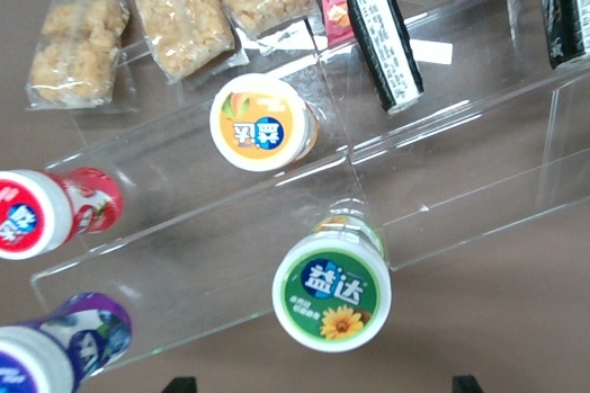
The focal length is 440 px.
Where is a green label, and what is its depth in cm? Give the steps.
Pixel: (330, 287)
Edges: (284, 299), (377, 291)
Span in the image = sqrt((377 - 284)**2 + (299 - 291)**2) = 93 px
Real span ~ 4.2 cm
Distance = focal length * real span / span in the image = 440 * 4.2 / 93 = 19.9 cm
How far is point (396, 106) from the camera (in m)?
0.271
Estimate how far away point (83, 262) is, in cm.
29.3
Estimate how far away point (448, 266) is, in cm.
43.0
